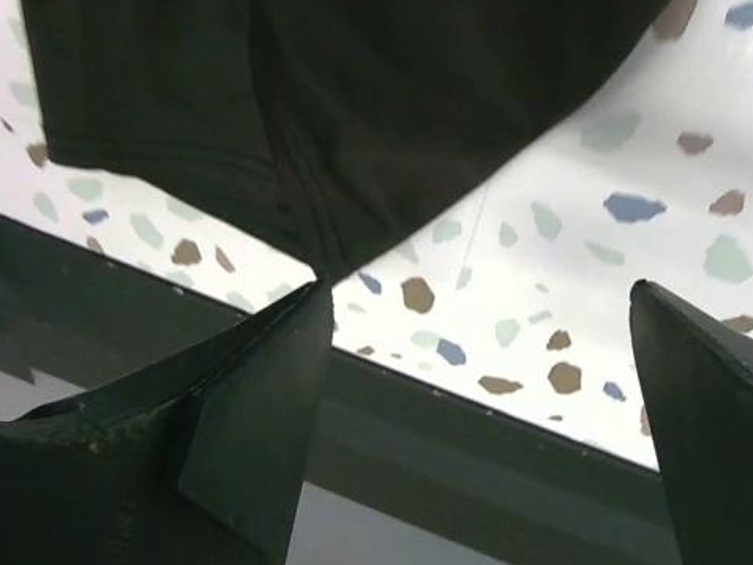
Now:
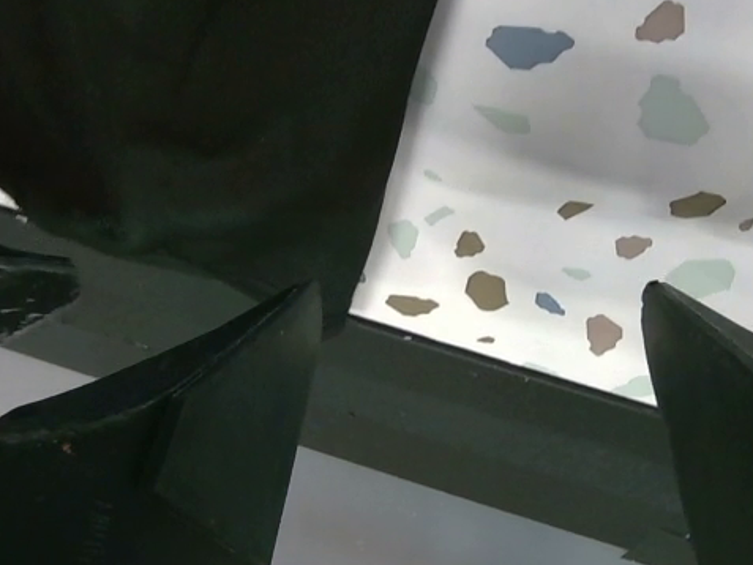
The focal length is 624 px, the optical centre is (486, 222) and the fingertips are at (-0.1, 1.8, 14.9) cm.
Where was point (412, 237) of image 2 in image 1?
[514, 332]
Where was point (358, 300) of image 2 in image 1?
[455, 379]
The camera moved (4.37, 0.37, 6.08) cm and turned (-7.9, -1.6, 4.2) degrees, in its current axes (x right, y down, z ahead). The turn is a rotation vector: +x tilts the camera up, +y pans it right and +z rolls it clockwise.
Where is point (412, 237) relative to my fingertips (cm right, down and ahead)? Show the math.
Same point in image 1: (514, 332)
Lens distortion: small
With the camera's turn undone = (514, 332) rotated by (7.9, 1.6, -4.2) degrees = (536, 242)
Parallax in x = 536 - 412 = 124 px
Pixels from centre = 536 - 486 = 50 px
Depth = (focal length * move right - pixels from centre * move ahead) / parallax = (624 * 4.37 - 50 * 6.08) / 124 = (2726.88 - 304) / 124 = 2422.88 / 124 = 19.5 cm
Right of the camera = (x - centre x) * depth / focal length = (412 - 486) * 19.5 / 624 = -2.3 cm
Down from the camera = (y - centre y) * depth / focal length = (237 - 222) * 19.5 / 624 = 0.5 cm
From the fingertips = (right, down, depth) - fingertips = (-2.3, 0.5, 19.5) - (-0.1, 1.8, 14.9) = (-2.2, -1.3, 4.6) cm
Is that point where the fingertips would close? no
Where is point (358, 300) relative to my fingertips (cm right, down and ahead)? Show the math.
Same point in image 1: (455, 379)
Lens distortion: small
With the camera's turn undone = (455, 379) rotated by (7.9, 1.6, -4.2) degrees = (481, 291)
Parallax in x = 481 - 358 = 123 px
Pixels from centre = 481 - 486 = -5 px
Depth = (focal length * move right - pixels from centre * move ahead) / parallax = (624 * 4.37 - (-5) * 6.08) / 123 = (2726.88 - (-30.4)) / 123 = 2757.28 / 123 = 22.4 cm
Right of the camera = (x - centre x) * depth / focal length = (358 - 486) * 22.4 / 624 = -4.6 cm
Down from the camera = (y - centre y) * depth / focal length = (300 - 222) * 22.4 / 624 = 2.8 cm
From the fingertips = (right, down, depth) - fingertips = (-4.6, 2.8, 22.4) - (-0.1, 1.8, 14.9) = (-4.5, 1.0, 7.5) cm
Is that point where the fingertips would close? no
